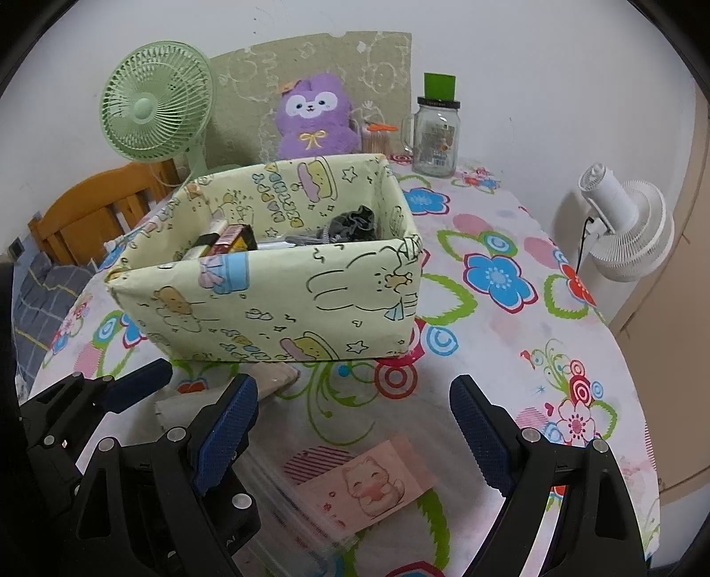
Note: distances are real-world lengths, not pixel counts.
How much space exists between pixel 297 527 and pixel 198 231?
259mm

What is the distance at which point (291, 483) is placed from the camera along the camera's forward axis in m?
0.131

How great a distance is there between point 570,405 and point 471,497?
0.106m

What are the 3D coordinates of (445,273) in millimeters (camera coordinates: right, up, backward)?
(89, 29, -250)

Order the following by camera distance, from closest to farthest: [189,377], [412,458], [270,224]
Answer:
[412,458]
[189,377]
[270,224]

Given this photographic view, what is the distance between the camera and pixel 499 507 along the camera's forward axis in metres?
0.112

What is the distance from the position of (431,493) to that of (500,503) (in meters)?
0.046

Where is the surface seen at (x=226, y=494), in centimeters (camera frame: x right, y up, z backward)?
(-4.5, -6.7, -7.1)

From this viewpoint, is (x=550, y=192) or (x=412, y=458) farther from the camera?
(x=550, y=192)

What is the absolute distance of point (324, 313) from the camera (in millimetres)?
144

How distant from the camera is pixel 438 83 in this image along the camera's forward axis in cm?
30.7

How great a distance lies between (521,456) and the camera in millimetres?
62

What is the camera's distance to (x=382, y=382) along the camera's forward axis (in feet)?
0.588

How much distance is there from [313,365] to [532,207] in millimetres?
698

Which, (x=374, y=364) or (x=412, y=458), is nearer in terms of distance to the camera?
(x=412, y=458)

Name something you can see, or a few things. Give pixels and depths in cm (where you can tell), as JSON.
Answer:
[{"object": "desk", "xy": [510, 355], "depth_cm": 18.4}, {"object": "pink cat card", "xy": [368, 480], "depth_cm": 12.7}, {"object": "glass jar", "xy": [438, 136]}, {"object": "green fan", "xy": [150, 107]}, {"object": "purple plush toy", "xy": [314, 116], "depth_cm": 37.4}]

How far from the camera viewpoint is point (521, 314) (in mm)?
210

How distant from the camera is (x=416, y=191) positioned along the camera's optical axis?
1.243 feet
